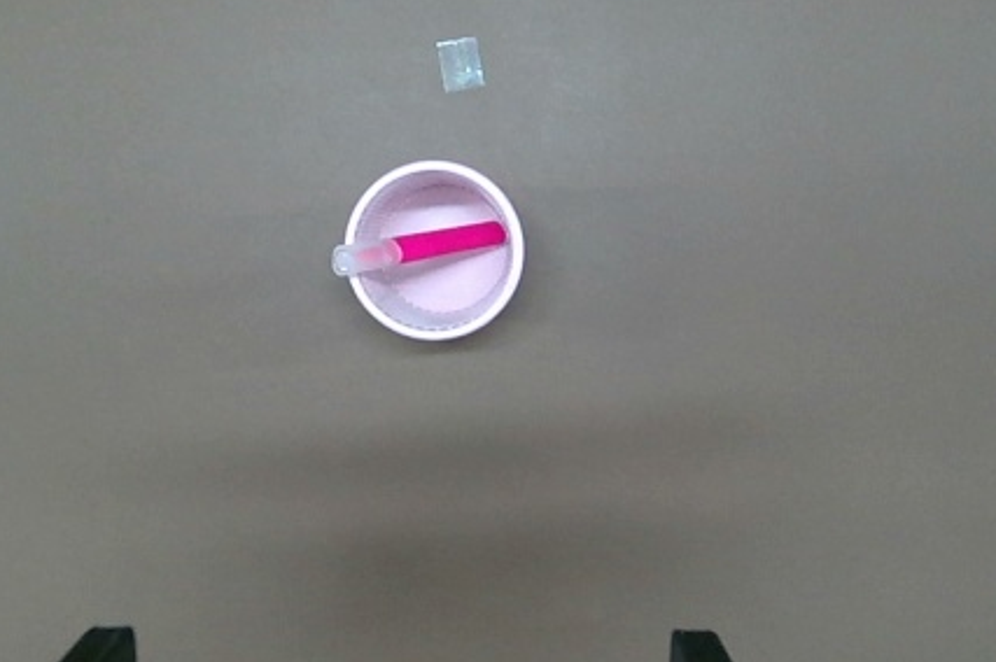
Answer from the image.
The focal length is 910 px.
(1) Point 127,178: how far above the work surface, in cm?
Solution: 0.0
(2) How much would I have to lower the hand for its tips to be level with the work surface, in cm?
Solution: 39.0
